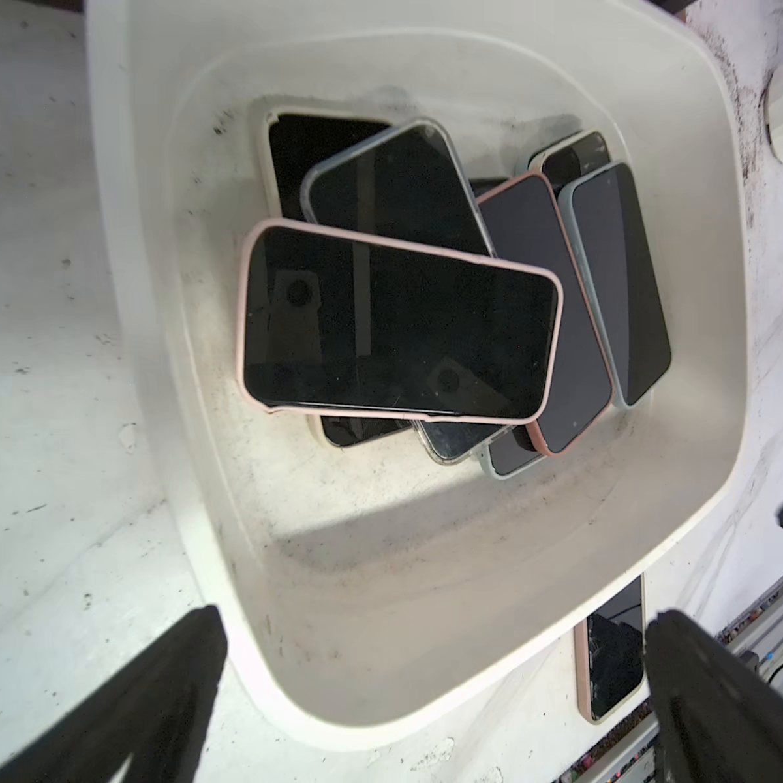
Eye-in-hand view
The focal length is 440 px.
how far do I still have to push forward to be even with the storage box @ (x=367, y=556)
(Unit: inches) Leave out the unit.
4.4
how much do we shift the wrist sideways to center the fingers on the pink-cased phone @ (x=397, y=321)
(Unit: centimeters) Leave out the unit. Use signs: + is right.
-2.1
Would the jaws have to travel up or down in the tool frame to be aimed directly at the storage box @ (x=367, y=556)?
down
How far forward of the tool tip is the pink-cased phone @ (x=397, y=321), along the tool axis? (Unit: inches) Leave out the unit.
5.3
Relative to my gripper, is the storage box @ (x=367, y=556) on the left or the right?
left
